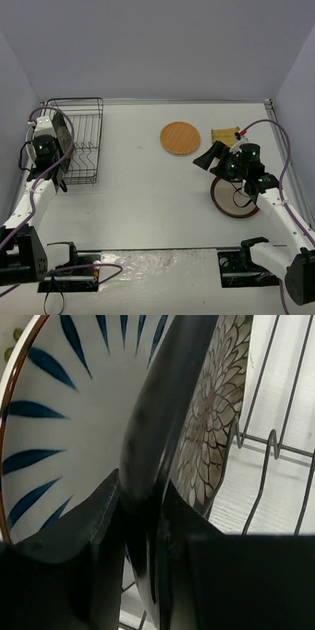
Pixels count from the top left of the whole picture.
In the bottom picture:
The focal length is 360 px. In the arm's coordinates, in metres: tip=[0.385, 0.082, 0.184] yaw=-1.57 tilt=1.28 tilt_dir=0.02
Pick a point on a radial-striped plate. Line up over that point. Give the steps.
Radial-striped plate: at (74, 393)
Going straight down, the gripper lands at: (141, 478)
Error right in the image ~ -0.036 m
Error up in the image ~ 0.048 m
Image right, in the arm's axes = (cos(yaw), sin(yaw)) = (cos(-1.57), sin(-1.57)) = (0.001, -1.000)
Image up, in the arm's axes = (-sin(yaw), cos(yaw)) = (1.000, 0.001)
Move = error right * image right + error up * image up = -0.036 * (0.001, -1.000) + 0.048 * (1.000, 0.001) = (0.048, 0.036) m
New position = tip + move = (0.385, 0.082) + (0.048, 0.036) = (0.433, 0.118) m
Length of the move = sqrt(0.048**2 + 0.036**2) = 0.060 m
Lined up before moving (within 0.02 m)? 0.060 >= 0.02, so no
